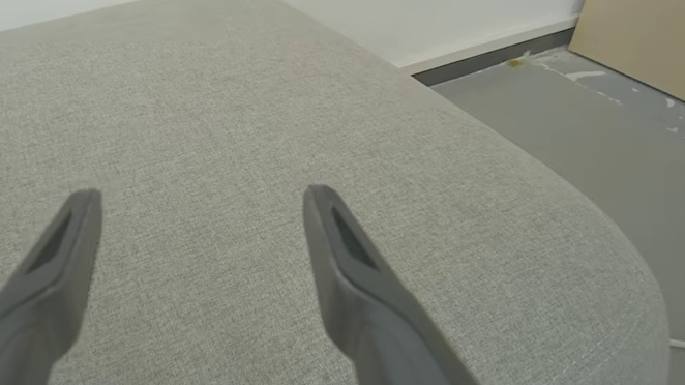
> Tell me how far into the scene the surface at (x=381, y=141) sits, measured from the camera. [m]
0.329
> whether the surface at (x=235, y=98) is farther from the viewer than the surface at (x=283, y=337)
Yep
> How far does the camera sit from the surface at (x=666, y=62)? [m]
1.098
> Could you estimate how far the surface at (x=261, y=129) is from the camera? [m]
0.320
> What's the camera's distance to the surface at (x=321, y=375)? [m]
0.206
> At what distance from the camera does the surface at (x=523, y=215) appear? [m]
0.299
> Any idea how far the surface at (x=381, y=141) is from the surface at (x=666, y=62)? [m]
0.983
